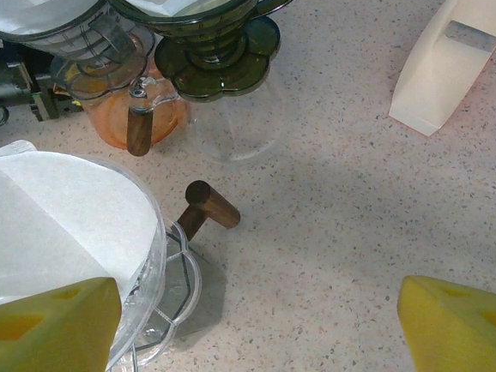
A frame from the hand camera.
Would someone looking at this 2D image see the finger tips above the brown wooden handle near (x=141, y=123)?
No.

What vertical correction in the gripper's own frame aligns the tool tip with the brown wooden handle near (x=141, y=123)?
Down 2.3 cm.

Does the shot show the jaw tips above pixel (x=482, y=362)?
Yes.

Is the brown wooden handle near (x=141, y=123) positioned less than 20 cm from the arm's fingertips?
No.

